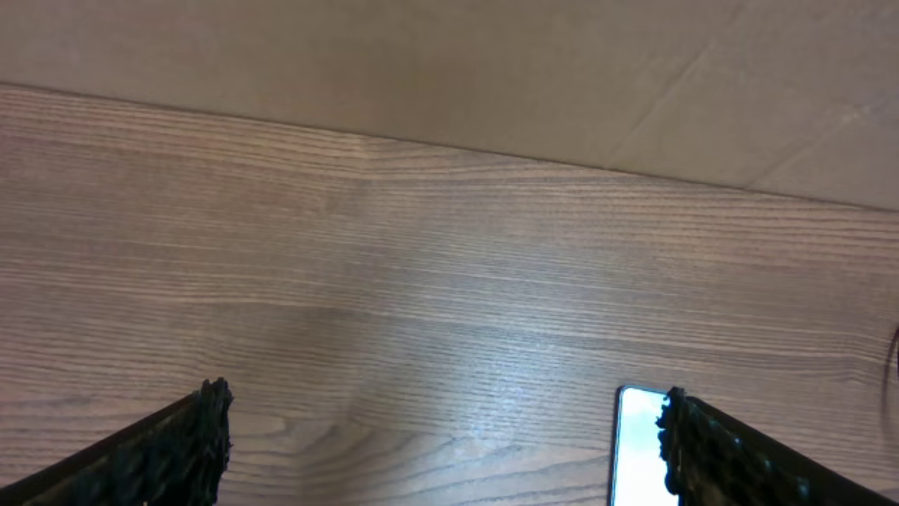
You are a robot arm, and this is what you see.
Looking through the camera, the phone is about 375 millimetres away.
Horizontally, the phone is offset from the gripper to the right.
